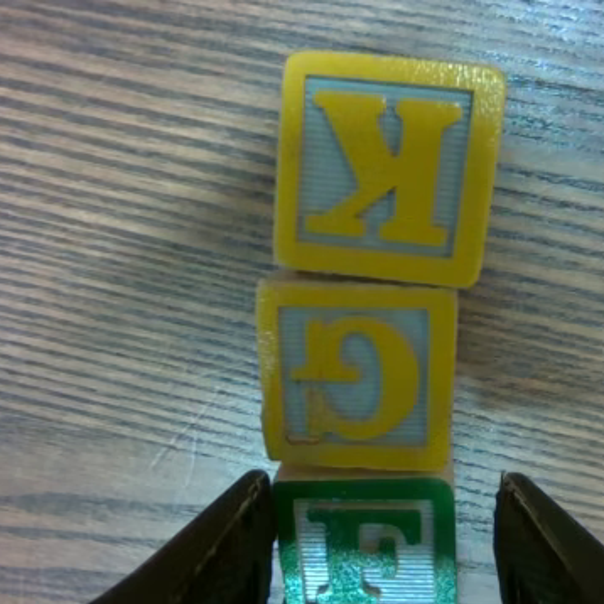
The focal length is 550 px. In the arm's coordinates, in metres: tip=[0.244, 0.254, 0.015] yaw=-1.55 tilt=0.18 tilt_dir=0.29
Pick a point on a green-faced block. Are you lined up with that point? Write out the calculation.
Green-faced block: pixel (365, 528)
Where the gripper would land: (380, 502)
Gap right in the image: about -0.002 m
Gap up in the image: about 0.000 m
Image right, in the arm's axes = (cos(yaw), sin(yaw)) = (cos(-1.55), sin(-1.55)) = (0.021, -1.000)
Image up, in the arm's axes = (-sin(yaw), cos(yaw)) = (1.000, 0.021)
Move = gap right * image right + gap up * image up = -0.002 * (0.021, -1.000) + 0.000 * (1.000, 0.021) = (0.000, 0.002) m
New position = tip + move = (0.244, 0.254) + (0.000, 0.002) = (0.244, 0.256) m
Length of the move = sqrt(0.000^2 + 0.002^2) = 0.002 m
Lined up (within 0.02 m)? 0.002 < 0.02, so yes
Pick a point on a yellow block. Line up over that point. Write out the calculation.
Yellow block: pixel (355, 336)
Where the gripper would land: (380, 502)
Gap right in the image: about -0.004 m
Gap up in the image: about 0.032 m
Image right, in the arm's axes = (cos(yaw), sin(yaw)) = (cos(-1.55), sin(-1.55)) = (0.021, -1.000)
Image up, in the arm's axes = (-sin(yaw), cos(yaw)) = (1.000, 0.021)
Move = gap right * image right + gap up * image up = -0.004 * (0.021, -1.000) + 0.032 * (1.000, 0.021) = (0.032, 0.005) m
New position = tip + move = (0.244, 0.254) + (0.032, 0.005) = (0.276, 0.259) m
Length of the move = sqrt(0.032^2 + 0.005^2) = 0.032 m
Lined up to begin with (within 0.02 m)? 0.032 >= 0.02, so no
